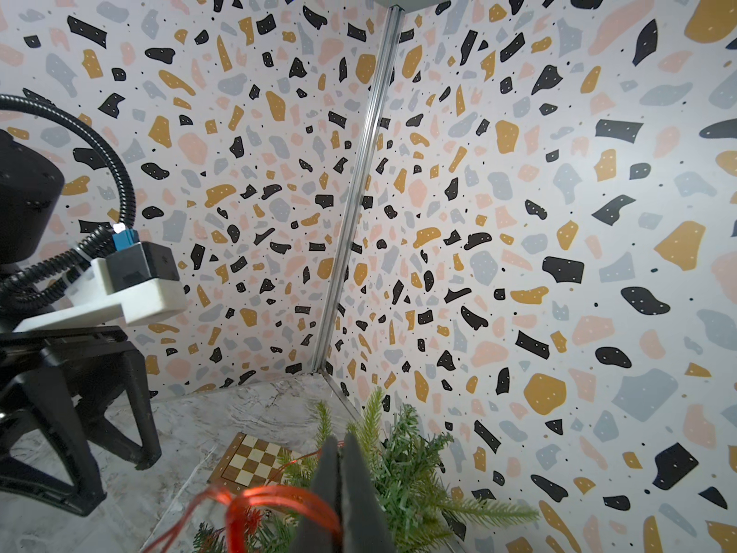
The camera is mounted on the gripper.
Does point [219, 314] appear closer to the camera than point [326, 274] in this picture? Answer yes or no.
Answer:
yes
Does point [367, 143] appear closer to the camera than point [150, 225] in this picture? Answer yes or no.
Answer:
no
Does point [46, 268] appear closer to the camera than point [362, 383] in this picture? Answer yes or no.
Answer:
yes
